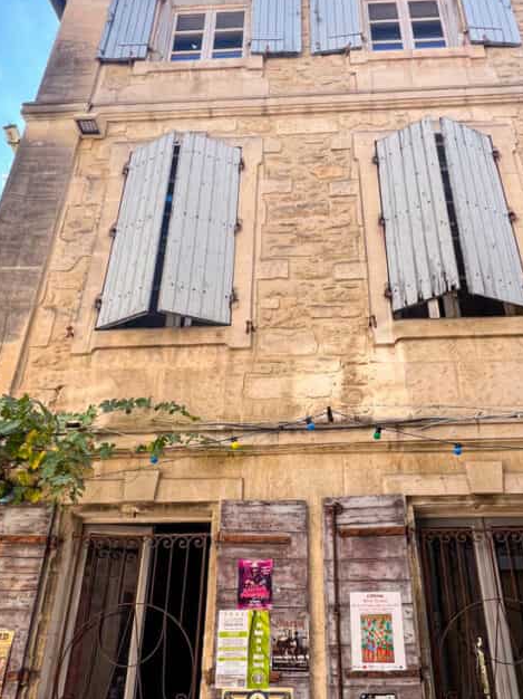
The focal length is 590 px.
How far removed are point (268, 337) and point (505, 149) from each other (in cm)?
305

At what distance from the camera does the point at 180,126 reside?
250 inches

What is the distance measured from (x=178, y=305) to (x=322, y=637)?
276cm

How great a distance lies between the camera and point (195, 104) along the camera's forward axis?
6.42 metres

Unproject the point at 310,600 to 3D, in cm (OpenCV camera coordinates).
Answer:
(30, 156, 352)

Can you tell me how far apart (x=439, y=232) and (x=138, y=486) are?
127 inches

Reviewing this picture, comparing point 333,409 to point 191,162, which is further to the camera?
point 191,162

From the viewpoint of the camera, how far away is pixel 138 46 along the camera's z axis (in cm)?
696

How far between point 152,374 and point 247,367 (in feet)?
2.42

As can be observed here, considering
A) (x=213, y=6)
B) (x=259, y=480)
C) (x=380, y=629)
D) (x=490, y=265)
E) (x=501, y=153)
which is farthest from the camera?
(x=213, y=6)

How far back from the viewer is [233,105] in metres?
6.34

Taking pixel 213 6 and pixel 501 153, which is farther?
pixel 213 6

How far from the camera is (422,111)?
20.2 feet

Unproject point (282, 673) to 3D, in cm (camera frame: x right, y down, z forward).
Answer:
(12, 189, 326)

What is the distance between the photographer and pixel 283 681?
10.6 feet

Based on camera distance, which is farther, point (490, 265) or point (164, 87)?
point (164, 87)

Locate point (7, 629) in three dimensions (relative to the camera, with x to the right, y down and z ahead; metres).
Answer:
(-1.53, 1.69, 3.50)

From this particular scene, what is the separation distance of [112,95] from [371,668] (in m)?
6.05

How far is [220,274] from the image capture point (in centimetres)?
513

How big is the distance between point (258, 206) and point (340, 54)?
2.35 metres

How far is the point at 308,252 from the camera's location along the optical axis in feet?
17.1

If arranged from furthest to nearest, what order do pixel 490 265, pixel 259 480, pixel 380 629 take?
pixel 490 265
pixel 259 480
pixel 380 629

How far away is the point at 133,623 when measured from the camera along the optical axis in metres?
3.79
